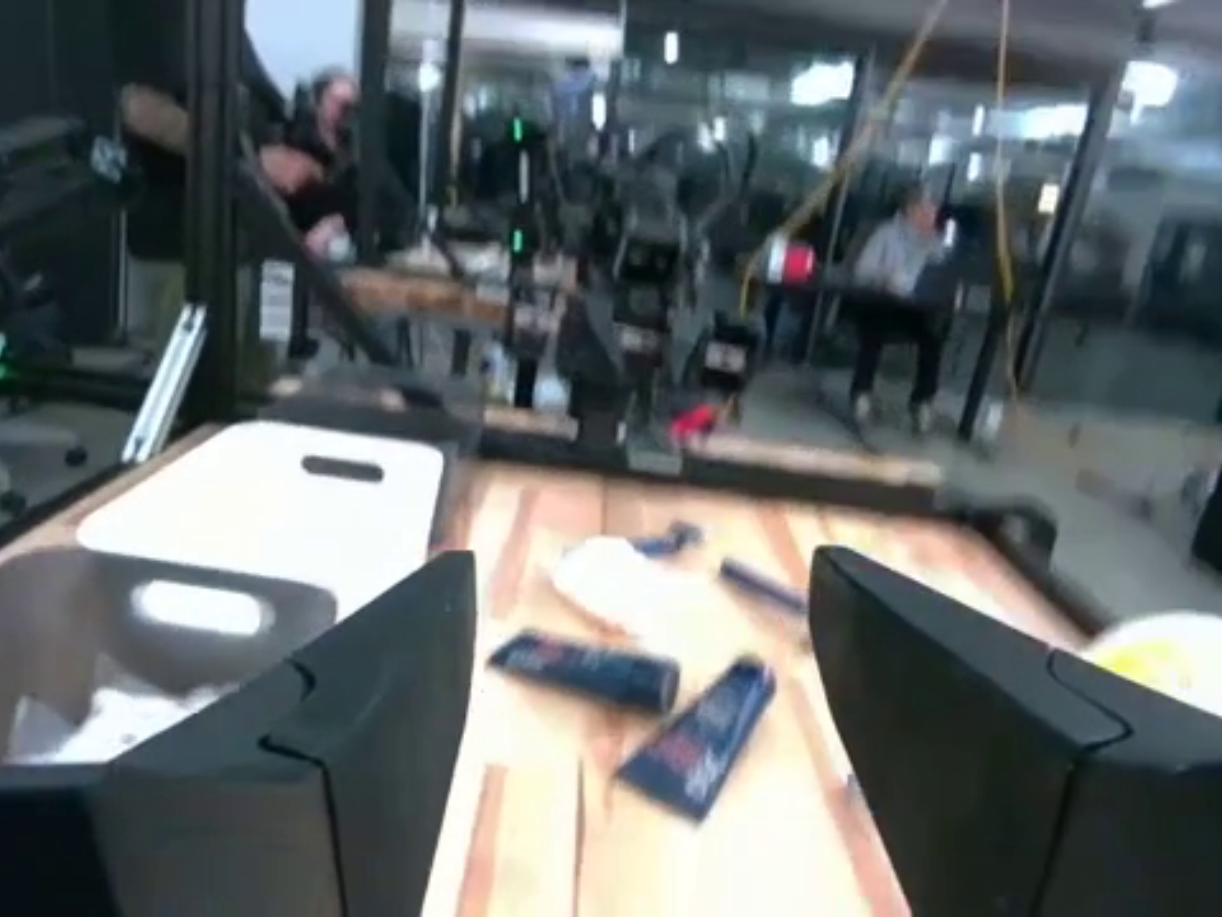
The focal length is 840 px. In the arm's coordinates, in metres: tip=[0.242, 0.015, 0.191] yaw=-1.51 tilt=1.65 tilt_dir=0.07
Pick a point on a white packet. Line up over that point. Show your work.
White packet: at (604, 579)
Where the gripper would land: below the picture
Gap right in the picture ~ 0.021 m
Gap up in the picture ~ 0.395 m
Picture right, in the arm's axes = (cos(yaw), sin(yaw)) = (cos(-1.51), sin(-1.51)) = (0.061, -0.998)
Picture up, in the arm's axes = (-sin(yaw), cos(yaw)) = (0.998, 0.061)
Move = gap right * picture right + gap up * picture up = 0.021 * (0.061, -0.998) + 0.395 * (0.998, 0.061) = (0.395, 0.003) m
Goal = tip + move = (0.242, 0.015) + (0.395, 0.003) = (0.637, 0.018) m
Length of the move = sqrt(0.395**2 + 0.003**2) = 0.395 m
Lined up before moving (within 0.02 m)? 0.395 >= 0.02, so no
